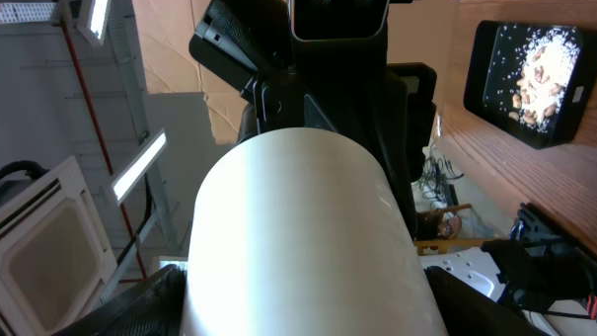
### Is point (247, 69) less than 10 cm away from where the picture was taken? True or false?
false

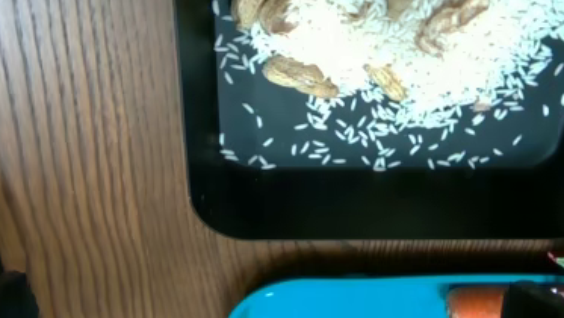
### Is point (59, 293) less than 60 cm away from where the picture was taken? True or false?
true

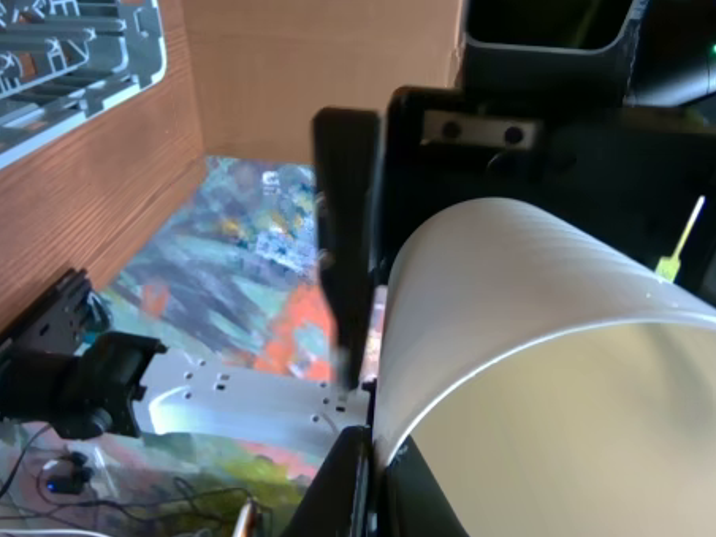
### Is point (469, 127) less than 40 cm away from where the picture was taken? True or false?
true

